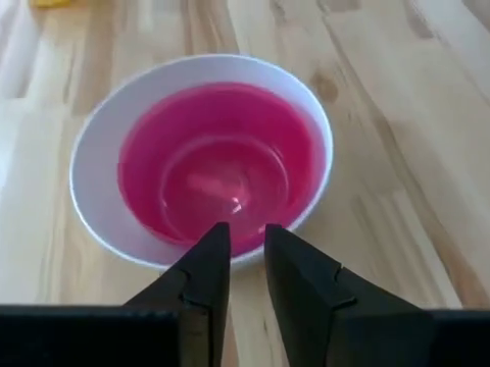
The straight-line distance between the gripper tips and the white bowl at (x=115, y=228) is 0.102 m.
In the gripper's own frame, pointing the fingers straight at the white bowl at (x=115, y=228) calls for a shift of 0.069 m left and 0.030 m down.
